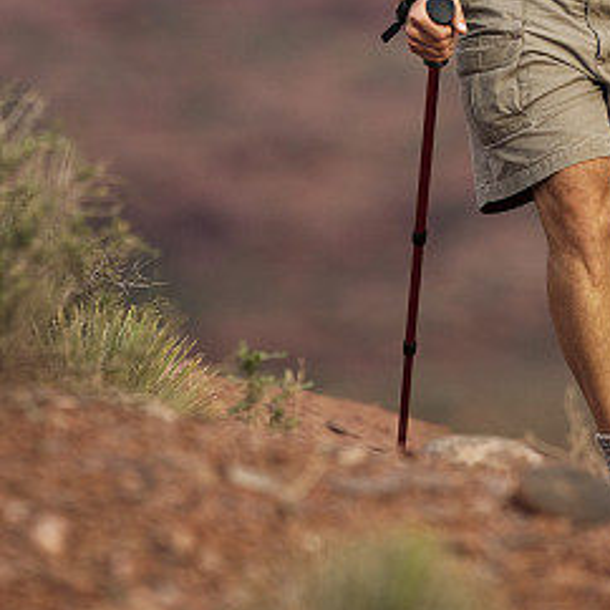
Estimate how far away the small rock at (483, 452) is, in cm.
1168.4
